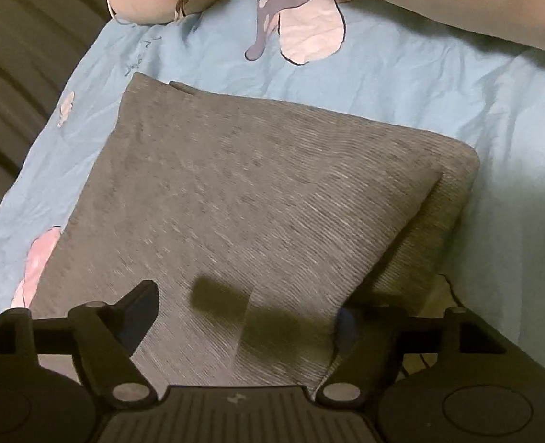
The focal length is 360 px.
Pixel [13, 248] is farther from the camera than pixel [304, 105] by 18.5 cm.
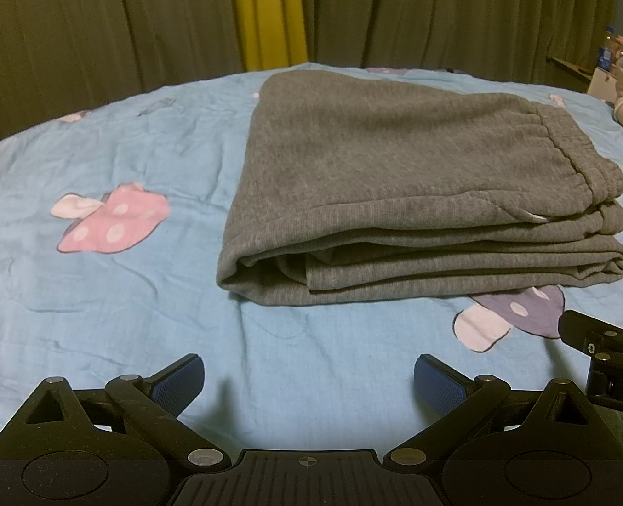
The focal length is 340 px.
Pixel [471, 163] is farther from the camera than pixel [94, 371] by 4.7 cm.
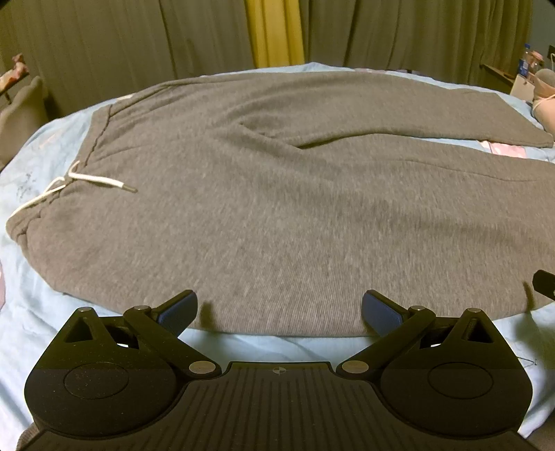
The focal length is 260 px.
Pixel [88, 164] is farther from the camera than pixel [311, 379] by 23.6 cm.
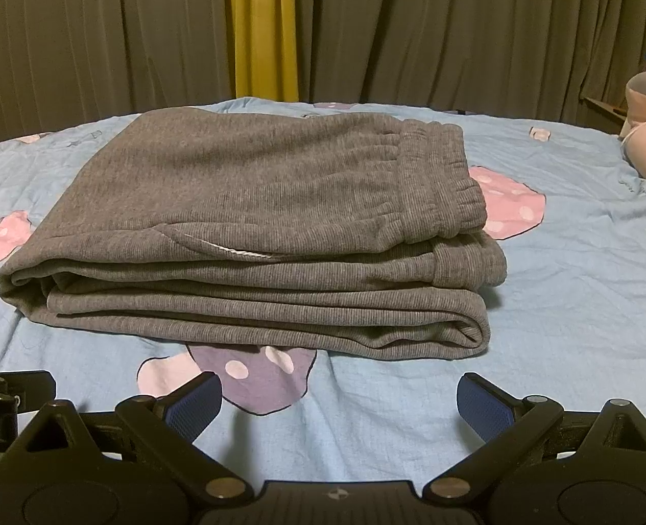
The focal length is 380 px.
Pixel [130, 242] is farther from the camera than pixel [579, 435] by 11.5 cm.
